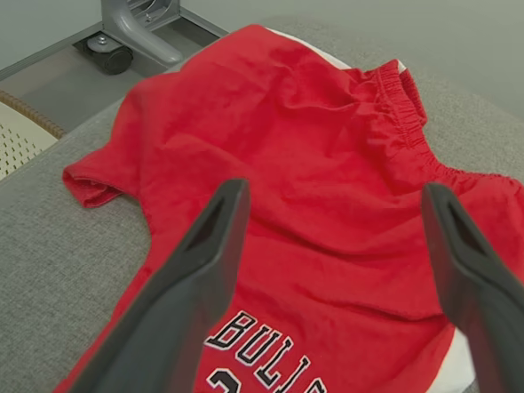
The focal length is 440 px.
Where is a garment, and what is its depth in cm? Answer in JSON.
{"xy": [336, 363], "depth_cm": 19.0}
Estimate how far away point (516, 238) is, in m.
0.221
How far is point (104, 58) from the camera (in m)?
0.693
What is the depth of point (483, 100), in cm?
37.5
